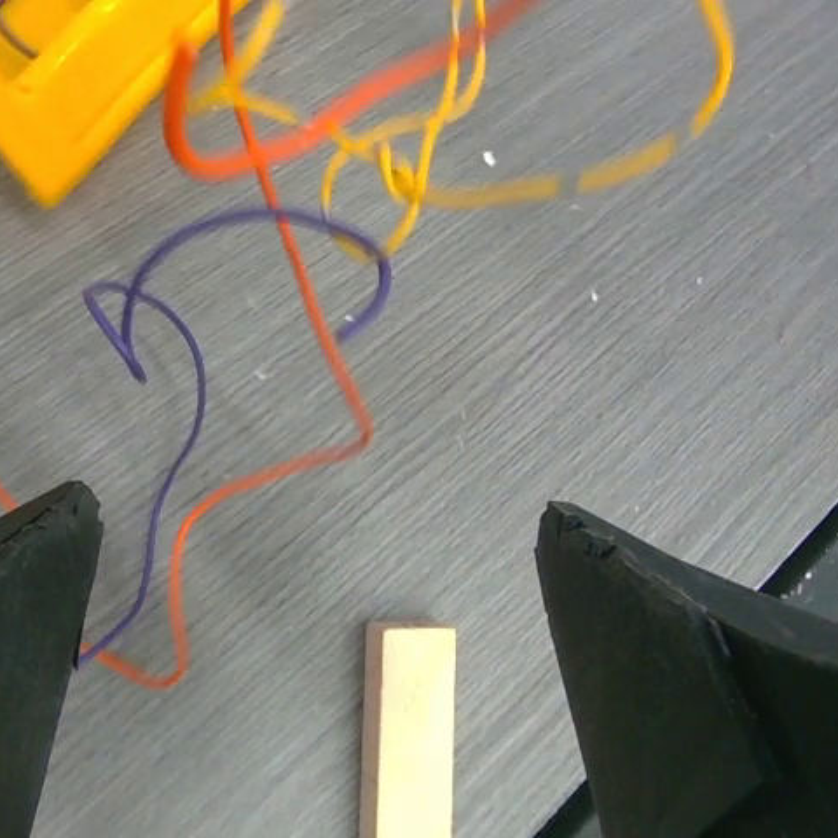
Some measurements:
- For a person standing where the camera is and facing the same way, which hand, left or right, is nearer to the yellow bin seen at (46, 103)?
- left
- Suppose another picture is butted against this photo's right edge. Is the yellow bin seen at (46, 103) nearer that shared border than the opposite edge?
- no
